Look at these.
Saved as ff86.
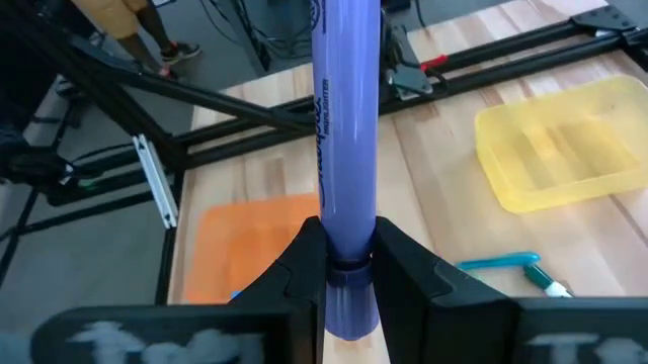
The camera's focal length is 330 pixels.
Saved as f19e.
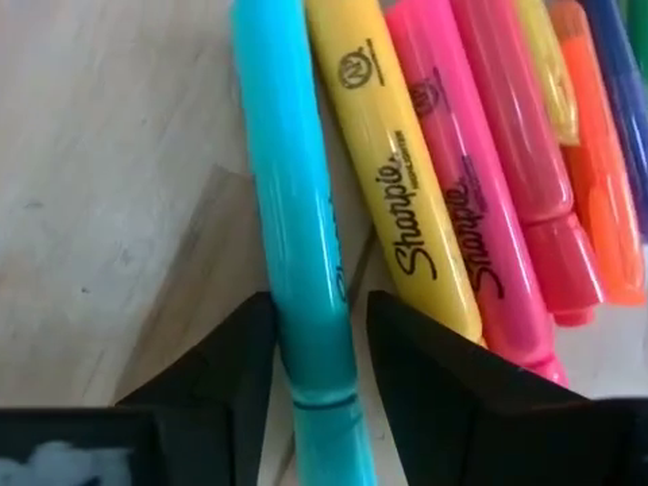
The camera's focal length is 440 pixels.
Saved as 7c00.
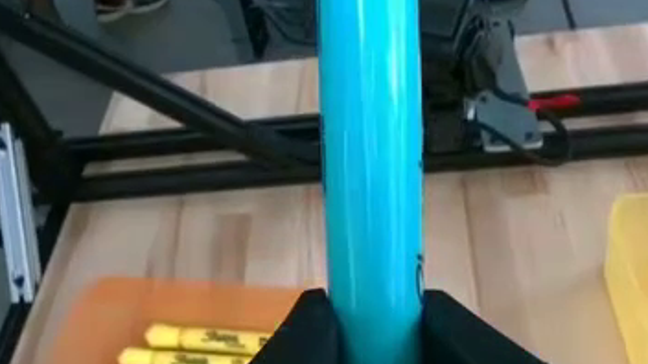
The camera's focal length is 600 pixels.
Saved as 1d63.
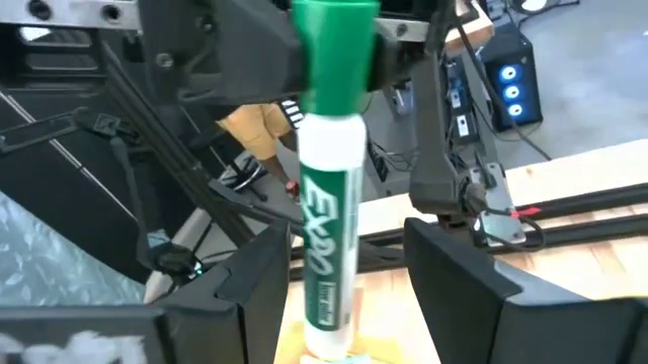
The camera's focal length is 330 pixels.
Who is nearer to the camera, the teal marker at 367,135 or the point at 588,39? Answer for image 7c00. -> the teal marker at 367,135
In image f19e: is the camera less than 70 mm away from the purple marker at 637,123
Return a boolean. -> false
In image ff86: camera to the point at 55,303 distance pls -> 1519 mm
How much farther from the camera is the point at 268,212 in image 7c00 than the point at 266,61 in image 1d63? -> 461 mm
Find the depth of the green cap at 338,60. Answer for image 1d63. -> 67 mm
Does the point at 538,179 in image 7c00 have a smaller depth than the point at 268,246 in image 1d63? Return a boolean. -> false
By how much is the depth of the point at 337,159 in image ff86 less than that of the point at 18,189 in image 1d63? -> 1756 mm
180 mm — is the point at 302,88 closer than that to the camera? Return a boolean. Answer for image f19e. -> true
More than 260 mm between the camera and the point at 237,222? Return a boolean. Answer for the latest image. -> true
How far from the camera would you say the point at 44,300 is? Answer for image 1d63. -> 1786 mm
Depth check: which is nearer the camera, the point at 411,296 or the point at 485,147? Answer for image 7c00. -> the point at 411,296
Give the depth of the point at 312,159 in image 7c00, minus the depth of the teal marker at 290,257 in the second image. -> 447 mm
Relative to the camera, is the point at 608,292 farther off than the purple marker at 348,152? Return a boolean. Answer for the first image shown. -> true
